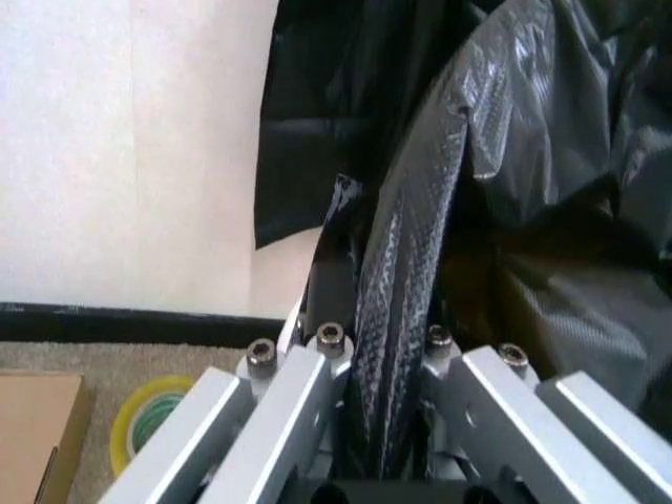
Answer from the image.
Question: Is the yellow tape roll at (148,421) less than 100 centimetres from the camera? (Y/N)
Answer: Y

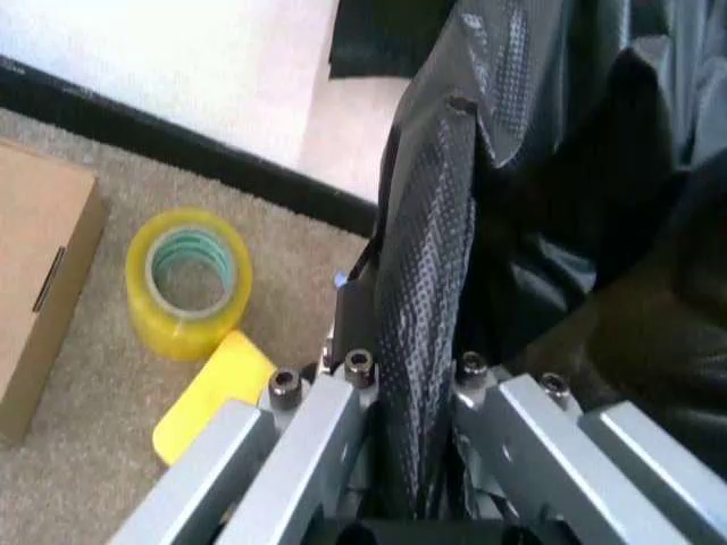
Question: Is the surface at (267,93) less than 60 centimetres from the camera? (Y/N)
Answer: Y

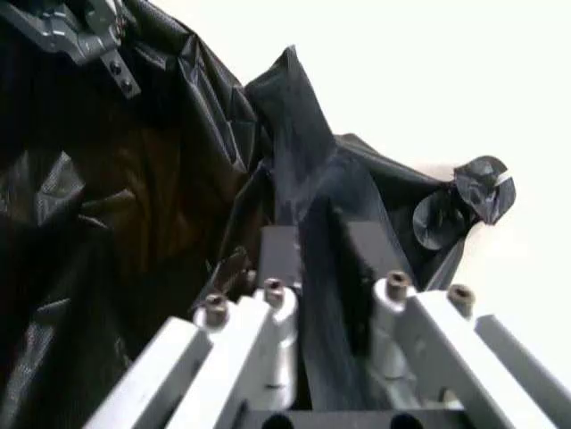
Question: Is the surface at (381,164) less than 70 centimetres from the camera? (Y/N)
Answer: Y

